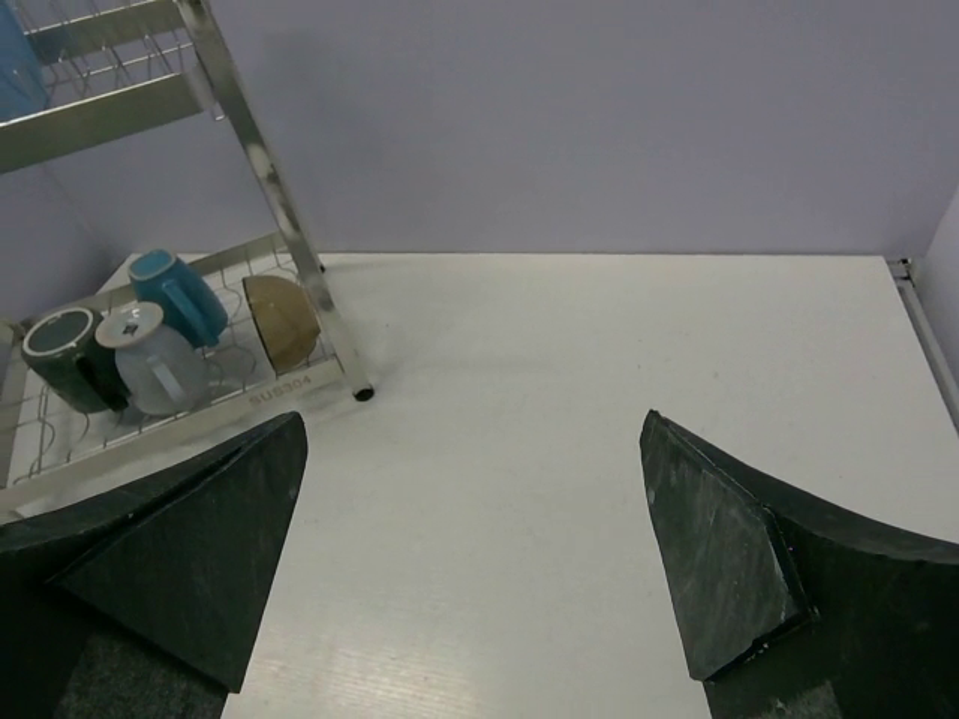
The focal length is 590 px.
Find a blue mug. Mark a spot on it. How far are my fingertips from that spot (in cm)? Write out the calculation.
Where the fingertips would meet: at (470, 430), depth ≈ 14.9 cm
Blue mug: at (165, 280), depth ≈ 63.3 cm
Forward = object depth − fingertip depth = 63.3 − 14.9 = 48.4 cm
Right of the fingertips ≈ -34.8 cm
Down from the fingertips ≈ -10.1 cm
Total distance = √(forward² + right² + down²) = √(48.4² + (-34.8)² + (-10.1)²) = 60.5 cm
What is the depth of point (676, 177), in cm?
69.6
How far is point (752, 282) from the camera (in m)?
0.719
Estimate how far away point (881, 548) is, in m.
0.068
